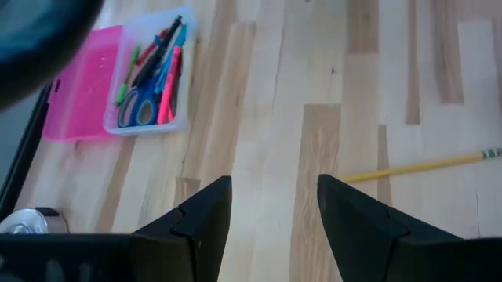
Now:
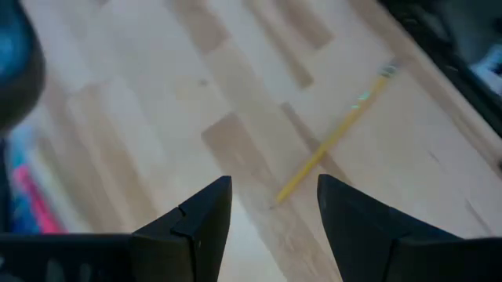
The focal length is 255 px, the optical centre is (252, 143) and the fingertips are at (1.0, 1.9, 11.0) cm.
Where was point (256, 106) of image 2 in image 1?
[360, 113]
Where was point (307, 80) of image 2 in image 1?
[415, 119]
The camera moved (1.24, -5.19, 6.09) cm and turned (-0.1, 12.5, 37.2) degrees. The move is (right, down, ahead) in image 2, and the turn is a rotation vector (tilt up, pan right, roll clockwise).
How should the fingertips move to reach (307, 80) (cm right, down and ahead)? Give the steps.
Match in image 1: (415, 119)
Lens distortion: small
Corrected for the turn = (415, 119) rotated by (0.1, -12.5, -37.2) degrees = (307, 52)
Parallax in y = 52 − 80 = -28 px
Pixels from centre = 52 − 143 = -91 px
Depth = (focal length × move down − pixels from centre × move ahead) / parallax = (255 × (-5.19) − (-91) × 6.09) / (-28) = (-1323.45 − (-554.19)) / (-28) = -769.26 / (-28) = 27.5 cm
Right of the camera = (x − centre x) × depth / focal length = (307 − 252) × 27.5 / 255 = 5.9 cm
Down from the camera = (y − centre y) × depth / focal length = (80 − 143) × 27.5 / 255 = -6.8 cm
Offset = (right, down, depth) − fingertips = (5.9, -6.8, 27.5) − (1.0, 1.9, 11.0) = (4.9, -8.7, 16.5) cm
Is that point where the fingertips would close? no
